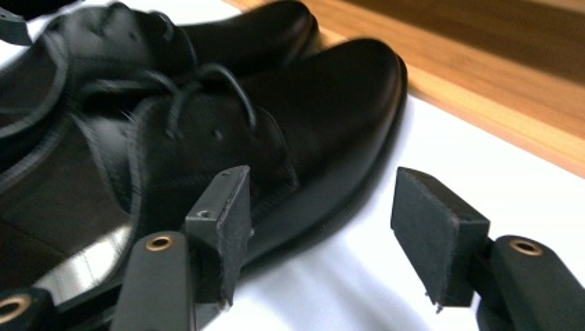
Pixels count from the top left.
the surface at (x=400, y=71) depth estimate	0.207 metres.
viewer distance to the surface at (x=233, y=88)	0.142 metres.
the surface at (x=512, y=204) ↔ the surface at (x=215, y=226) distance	0.183 metres.
